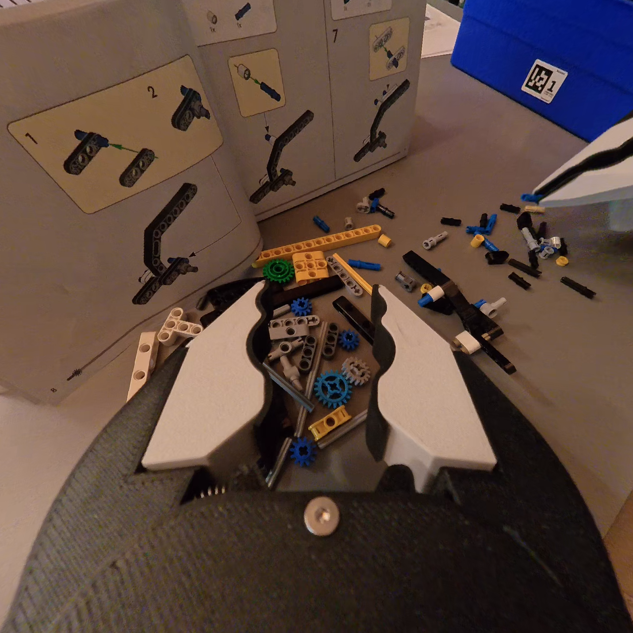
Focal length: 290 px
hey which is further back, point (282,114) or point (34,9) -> Point (282,114)
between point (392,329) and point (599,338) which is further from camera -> Point (599,338)
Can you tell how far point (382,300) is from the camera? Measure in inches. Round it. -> 5 inches
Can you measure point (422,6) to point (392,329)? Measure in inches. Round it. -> 10 inches
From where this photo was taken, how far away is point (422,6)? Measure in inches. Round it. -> 8 inches
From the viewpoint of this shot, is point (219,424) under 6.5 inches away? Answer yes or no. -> Yes
